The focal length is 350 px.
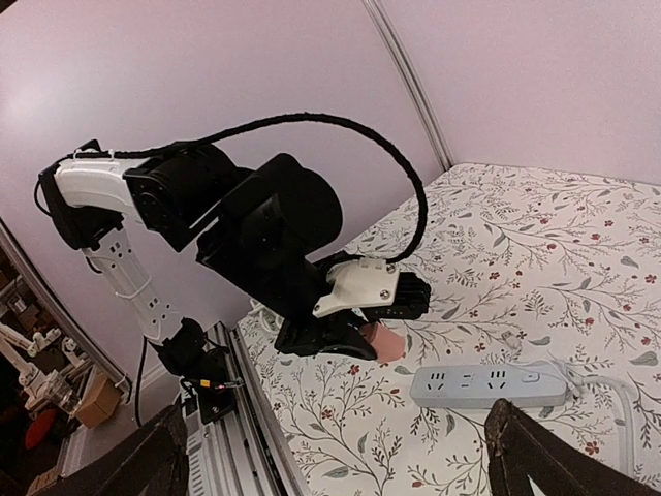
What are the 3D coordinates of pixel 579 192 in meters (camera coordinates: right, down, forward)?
(0.455, -0.098, 0.531)

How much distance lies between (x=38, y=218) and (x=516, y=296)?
894mm

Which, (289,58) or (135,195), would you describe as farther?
(289,58)

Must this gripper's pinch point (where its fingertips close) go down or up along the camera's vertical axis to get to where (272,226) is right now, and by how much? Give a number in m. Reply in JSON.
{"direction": "up", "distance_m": 0.065}

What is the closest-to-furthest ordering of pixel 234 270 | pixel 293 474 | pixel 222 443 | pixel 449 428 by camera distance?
1. pixel 234 270
2. pixel 449 428
3. pixel 293 474
4. pixel 222 443

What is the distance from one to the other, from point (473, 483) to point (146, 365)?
737mm

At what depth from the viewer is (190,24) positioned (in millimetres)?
608

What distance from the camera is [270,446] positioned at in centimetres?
41.9

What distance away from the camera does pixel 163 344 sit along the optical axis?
1.637 ft

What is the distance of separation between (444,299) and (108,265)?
0.48 meters

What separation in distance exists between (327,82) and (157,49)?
0.40 meters

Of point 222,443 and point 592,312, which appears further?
point 222,443

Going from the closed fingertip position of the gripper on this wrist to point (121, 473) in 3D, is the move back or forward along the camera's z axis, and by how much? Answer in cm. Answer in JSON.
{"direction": "back", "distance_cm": 3.6}

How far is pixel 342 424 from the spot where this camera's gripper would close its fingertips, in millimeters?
356

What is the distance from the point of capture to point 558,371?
0.28m

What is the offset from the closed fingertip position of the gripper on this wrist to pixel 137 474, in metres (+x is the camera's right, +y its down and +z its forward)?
(-0.047, 0.002, -0.030)

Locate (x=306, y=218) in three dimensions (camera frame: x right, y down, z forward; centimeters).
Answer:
(-1.7, -1.8, 22.9)

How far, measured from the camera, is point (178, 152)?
27.5cm

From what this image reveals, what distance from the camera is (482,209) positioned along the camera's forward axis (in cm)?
65.9

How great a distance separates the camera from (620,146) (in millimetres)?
458

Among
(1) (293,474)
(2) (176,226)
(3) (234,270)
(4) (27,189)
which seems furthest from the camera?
(4) (27,189)

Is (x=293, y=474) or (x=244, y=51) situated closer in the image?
(x=293, y=474)

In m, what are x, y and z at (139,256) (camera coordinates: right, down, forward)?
(-0.419, 0.023, 0.693)

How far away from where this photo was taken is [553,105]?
54.4 cm

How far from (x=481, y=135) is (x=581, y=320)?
1.838 feet

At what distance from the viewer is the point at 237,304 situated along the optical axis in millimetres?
813

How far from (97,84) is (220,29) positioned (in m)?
0.29
